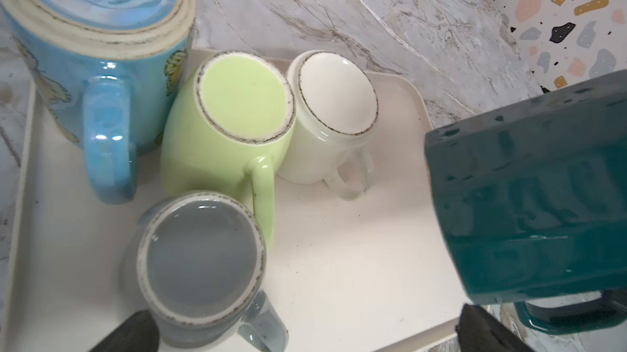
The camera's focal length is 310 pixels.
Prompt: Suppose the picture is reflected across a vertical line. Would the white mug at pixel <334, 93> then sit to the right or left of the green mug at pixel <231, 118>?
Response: Left

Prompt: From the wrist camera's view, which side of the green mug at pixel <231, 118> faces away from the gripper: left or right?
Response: Left

